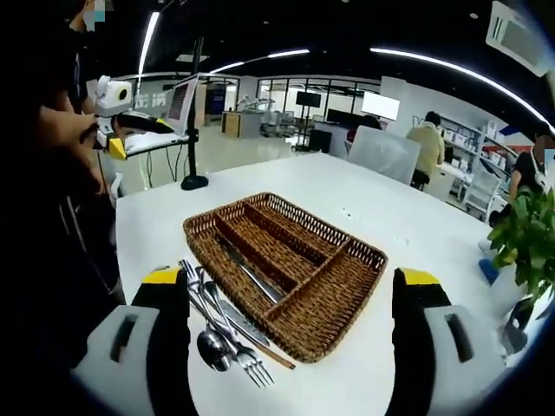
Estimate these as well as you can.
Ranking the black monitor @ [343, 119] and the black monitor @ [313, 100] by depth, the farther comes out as the black monitor @ [343, 119].
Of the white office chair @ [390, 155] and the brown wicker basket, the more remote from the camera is the white office chair.
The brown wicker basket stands 4.7 centimetres high.
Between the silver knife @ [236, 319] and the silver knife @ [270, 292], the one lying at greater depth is the silver knife @ [270, 292].
